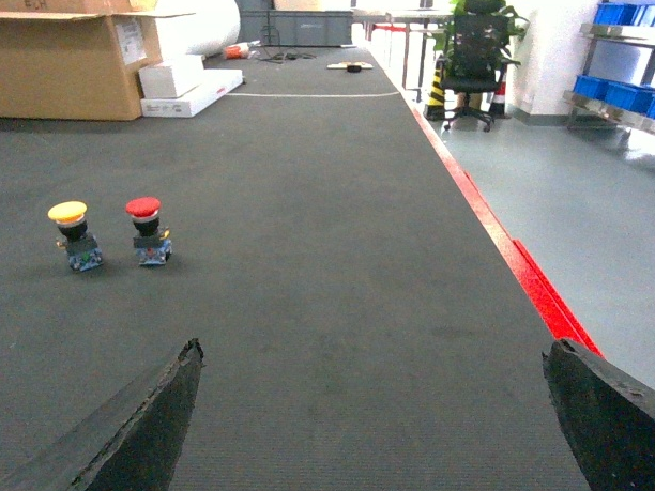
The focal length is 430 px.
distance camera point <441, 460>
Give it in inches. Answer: 12.0 inches
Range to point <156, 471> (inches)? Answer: 3.2 inches
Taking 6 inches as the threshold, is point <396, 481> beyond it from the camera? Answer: Yes
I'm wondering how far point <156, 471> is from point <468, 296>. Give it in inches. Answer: 17.3 inches
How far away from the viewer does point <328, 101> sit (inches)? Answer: 53.4 inches
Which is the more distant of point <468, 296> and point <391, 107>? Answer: Point <391, 107>
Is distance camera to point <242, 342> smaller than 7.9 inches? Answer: No
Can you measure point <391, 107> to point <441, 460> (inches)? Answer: 44.5 inches
